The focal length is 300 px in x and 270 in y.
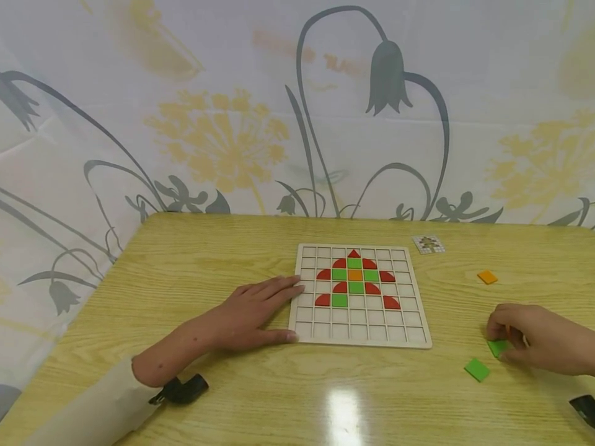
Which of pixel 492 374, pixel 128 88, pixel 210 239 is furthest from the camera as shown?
pixel 210 239

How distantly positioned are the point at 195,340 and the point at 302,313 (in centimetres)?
18.0

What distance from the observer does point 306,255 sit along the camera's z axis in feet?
1.958

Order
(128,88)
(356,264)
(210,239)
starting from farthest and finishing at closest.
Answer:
(210,239)
(356,264)
(128,88)

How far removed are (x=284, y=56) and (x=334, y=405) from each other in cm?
52.7

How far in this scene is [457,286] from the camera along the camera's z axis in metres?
0.533

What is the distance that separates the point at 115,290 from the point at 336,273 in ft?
1.335

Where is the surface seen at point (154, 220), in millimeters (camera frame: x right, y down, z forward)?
(-330, -7, 707)

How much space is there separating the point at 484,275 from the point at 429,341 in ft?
0.634

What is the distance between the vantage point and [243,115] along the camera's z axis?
49.4cm

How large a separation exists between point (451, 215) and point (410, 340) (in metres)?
0.332

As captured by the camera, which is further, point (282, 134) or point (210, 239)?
point (210, 239)

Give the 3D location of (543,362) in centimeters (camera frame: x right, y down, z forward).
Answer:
(31.4, 19.8, 37.1)

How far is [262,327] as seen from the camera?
19.27 inches

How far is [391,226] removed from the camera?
665 millimetres

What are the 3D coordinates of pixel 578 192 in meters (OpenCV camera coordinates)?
(0.539, -0.065, 0.556)

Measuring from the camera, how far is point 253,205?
67.9 cm

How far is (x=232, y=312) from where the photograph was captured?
0.433 m

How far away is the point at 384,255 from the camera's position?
1.924 ft

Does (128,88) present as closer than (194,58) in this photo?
No

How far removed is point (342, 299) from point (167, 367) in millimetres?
284

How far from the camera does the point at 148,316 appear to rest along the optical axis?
516 mm

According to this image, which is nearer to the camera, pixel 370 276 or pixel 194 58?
pixel 194 58
